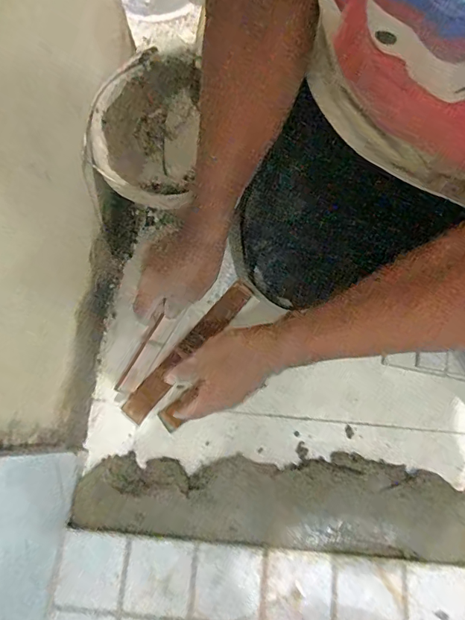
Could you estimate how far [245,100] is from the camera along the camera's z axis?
0.42 m

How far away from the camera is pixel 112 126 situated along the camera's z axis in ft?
2.04

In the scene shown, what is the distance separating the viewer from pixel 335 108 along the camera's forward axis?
1.447ft

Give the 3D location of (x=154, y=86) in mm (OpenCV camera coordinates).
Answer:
(-111, -319, 623)

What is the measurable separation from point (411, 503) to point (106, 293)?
1.667 ft

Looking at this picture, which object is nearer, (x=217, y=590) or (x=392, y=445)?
(x=217, y=590)

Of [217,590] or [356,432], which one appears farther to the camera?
[356,432]

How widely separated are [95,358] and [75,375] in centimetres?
4.9

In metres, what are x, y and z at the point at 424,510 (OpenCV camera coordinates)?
(0.241, 0.251, 0.555)

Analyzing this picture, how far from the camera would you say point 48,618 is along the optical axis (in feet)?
1.69

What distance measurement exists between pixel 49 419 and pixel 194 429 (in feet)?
0.62

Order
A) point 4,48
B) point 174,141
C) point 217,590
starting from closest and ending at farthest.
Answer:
point 4,48 < point 217,590 < point 174,141

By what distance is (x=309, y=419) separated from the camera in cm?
61.1

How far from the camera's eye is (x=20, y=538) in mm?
460

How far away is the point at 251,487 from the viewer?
577 mm

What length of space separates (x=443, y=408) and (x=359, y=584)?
24.6cm

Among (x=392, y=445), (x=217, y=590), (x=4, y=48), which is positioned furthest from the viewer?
(x=392, y=445)

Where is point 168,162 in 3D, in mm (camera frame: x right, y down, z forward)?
(-97, -223, 662)

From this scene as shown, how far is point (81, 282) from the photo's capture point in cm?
58.7

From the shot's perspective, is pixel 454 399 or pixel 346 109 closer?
pixel 346 109

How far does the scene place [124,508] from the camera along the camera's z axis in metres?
0.57

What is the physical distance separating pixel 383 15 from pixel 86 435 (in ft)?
1.89

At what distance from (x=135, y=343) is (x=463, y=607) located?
52.6 centimetres
